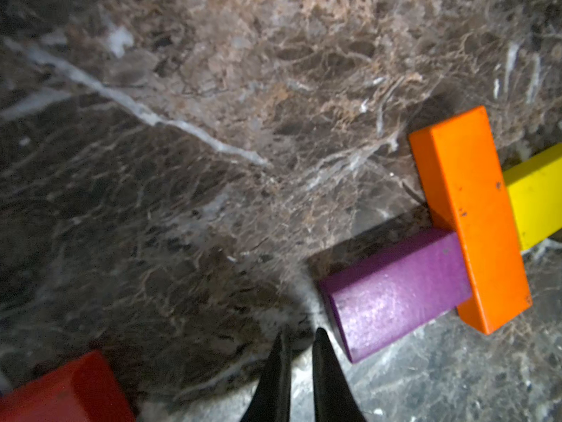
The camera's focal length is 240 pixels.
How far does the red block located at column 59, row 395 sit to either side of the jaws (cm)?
6.8 centimeters to the left, approximately.
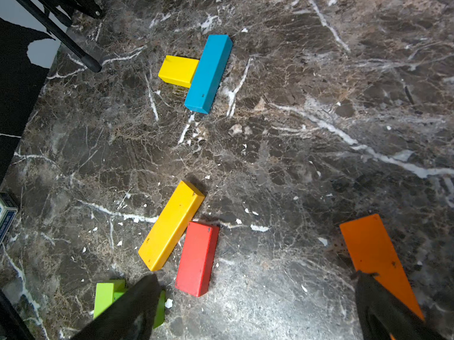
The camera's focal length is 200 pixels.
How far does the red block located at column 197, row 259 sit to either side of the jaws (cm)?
5.5 centimeters to the left, approximately.
